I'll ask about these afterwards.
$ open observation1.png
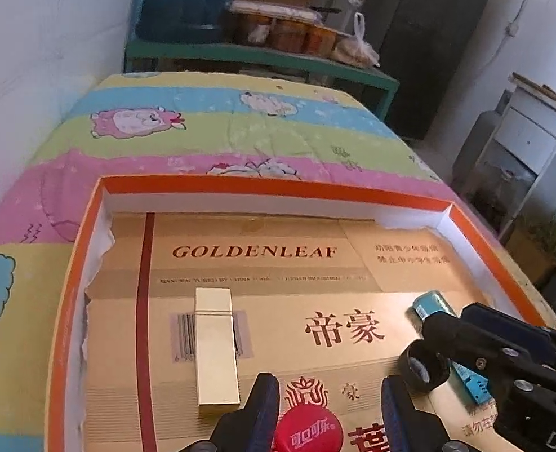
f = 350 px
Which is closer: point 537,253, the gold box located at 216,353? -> the gold box located at 216,353
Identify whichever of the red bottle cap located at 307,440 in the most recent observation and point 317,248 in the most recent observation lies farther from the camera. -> point 317,248 in the most recent observation
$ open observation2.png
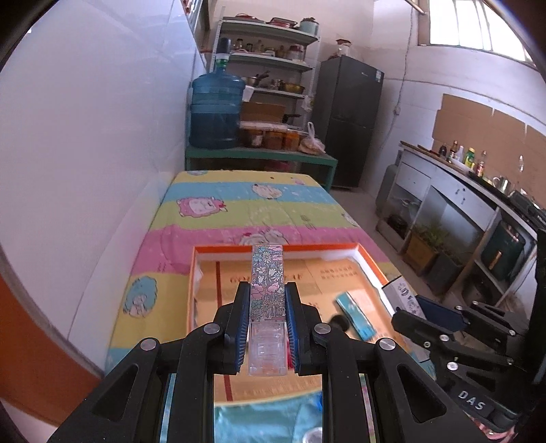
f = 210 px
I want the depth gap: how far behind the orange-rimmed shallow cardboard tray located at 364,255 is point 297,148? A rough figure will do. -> 29 inches
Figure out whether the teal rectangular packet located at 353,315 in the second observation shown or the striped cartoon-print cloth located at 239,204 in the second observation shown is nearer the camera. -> the teal rectangular packet
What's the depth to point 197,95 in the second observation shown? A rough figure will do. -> 31 inches
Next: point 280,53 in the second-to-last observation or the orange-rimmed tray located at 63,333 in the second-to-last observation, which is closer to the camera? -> the orange-rimmed tray located at 63,333 in the second-to-last observation
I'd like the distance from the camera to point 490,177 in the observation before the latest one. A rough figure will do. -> 54 inches
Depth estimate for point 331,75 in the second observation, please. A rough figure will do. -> 62 inches
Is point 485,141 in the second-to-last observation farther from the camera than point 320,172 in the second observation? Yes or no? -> no
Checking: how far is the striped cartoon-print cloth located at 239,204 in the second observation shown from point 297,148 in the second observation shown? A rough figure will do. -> 30 inches
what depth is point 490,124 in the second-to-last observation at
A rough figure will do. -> 57 inches
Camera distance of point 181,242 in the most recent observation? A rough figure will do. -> 14 inches
